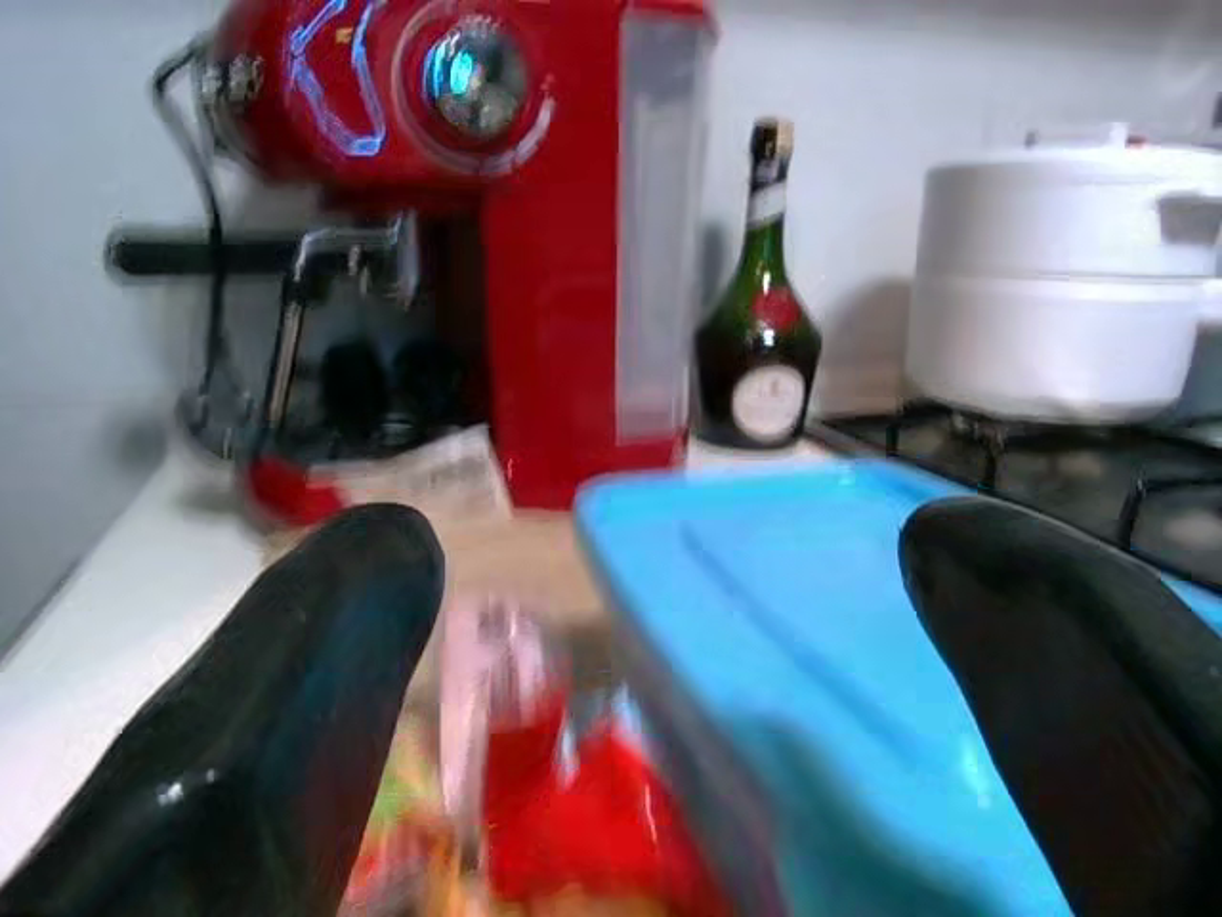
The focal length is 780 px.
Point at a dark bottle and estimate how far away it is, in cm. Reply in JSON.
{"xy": [757, 344], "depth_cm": 58.5}
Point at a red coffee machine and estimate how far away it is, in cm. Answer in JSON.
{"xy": [531, 128], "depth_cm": 38.0}
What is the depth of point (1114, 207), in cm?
48.2
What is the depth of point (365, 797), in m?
0.077
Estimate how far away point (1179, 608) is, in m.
0.068
